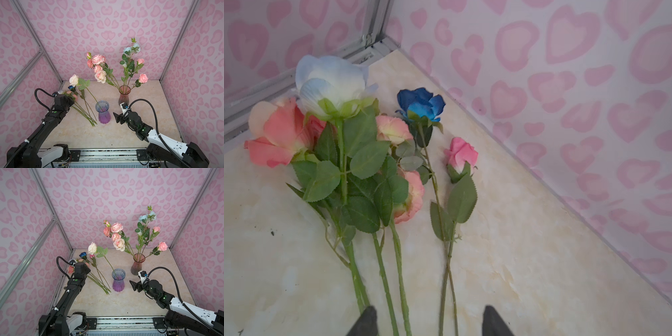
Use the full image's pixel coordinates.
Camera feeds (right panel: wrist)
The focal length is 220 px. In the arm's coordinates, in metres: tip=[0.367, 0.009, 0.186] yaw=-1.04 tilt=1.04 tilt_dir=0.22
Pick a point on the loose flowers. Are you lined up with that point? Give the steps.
Loose flowers: pixel (358, 171)
Going straight down, the gripper lands at: (352, 319)
Gap right in the picture ≈ -0.022 m, ignoring height (the point only appears right of the landing spot because of the viewpoint)
Gap up in the picture ≈ 0.136 m
Picture right, in the arm's axes = (cos(yaw), sin(yaw)) = (cos(-1.04), sin(-1.04)) = (0.506, -0.862)
Picture up, in the arm's axes = (-sin(yaw), cos(yaw)) = (0.862, 0.506)
Move = gap right × picture right + gap up × picture up = -0.022 × (0.506, -0.862) + 0.136 × (0.862, 0.506) = (0.106, 0.088) m
Goal = tip + move = (0.367, 0.009) + (0.106, 0.088) = (0.473, 0.097) m
Distance to move = √(0.106² + 0.088²) = 0.138 m
Lined up (within 0.02 m)? 0.138 ≥ 0.02, so no
